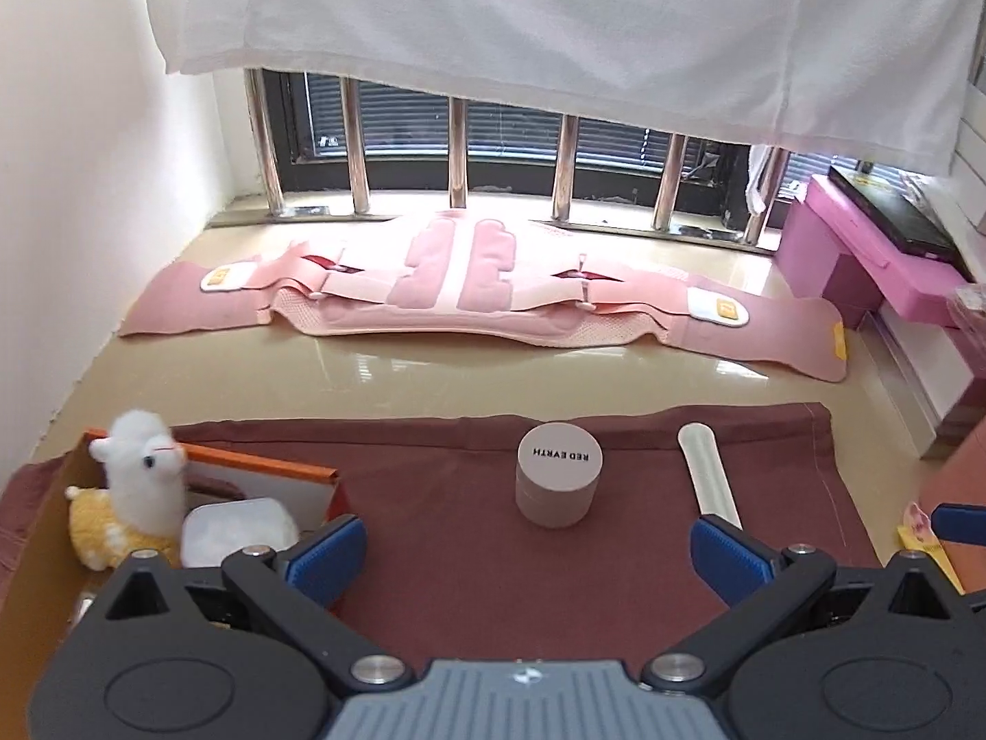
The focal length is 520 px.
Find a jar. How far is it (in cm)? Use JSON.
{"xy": [559, 474], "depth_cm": 31.9}
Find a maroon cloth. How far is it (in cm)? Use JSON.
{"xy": [465, 591], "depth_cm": 30.6}
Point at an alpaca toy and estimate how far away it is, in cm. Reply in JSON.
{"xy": [140, 481], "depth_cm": 23.8}
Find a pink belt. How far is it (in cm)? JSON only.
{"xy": [473, 282], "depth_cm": 52.9}
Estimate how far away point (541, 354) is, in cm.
46.6
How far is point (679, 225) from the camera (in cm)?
64.3
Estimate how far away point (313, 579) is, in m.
0.10
